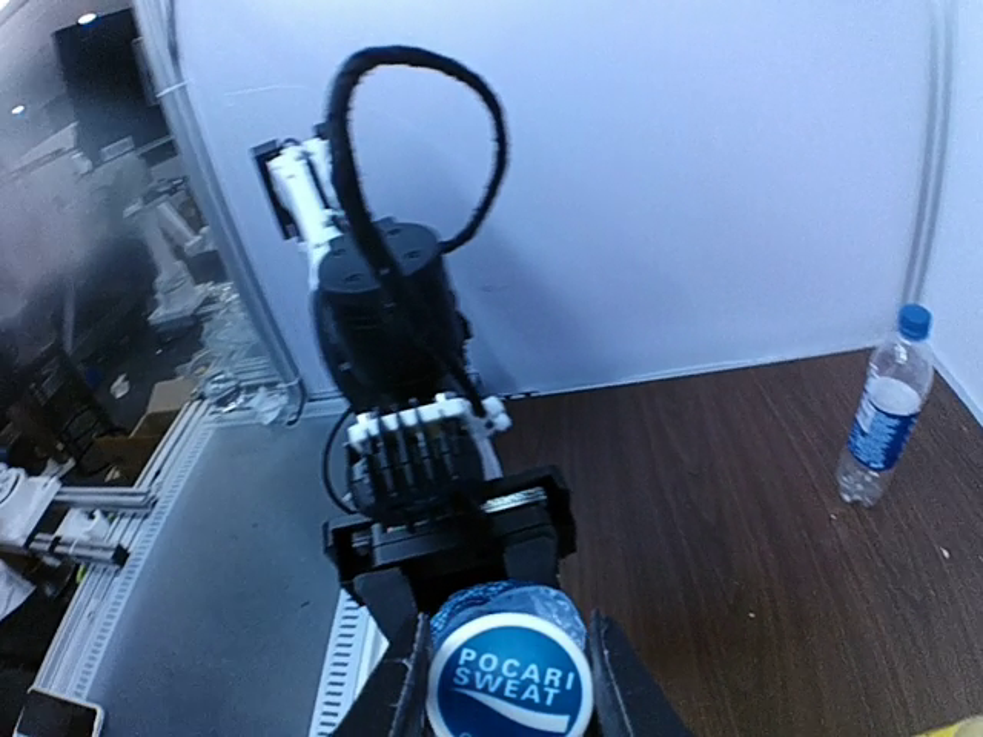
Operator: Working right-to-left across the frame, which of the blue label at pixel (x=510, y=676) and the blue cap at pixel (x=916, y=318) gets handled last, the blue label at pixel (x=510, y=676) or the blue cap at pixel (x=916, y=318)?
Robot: the blue label
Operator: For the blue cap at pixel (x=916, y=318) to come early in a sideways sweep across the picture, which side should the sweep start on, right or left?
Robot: right
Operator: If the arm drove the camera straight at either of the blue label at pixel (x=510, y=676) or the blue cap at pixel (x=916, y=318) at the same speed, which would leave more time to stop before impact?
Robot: the blue cap
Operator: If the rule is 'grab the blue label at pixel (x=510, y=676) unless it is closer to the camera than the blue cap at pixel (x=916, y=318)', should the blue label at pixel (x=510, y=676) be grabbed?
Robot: no
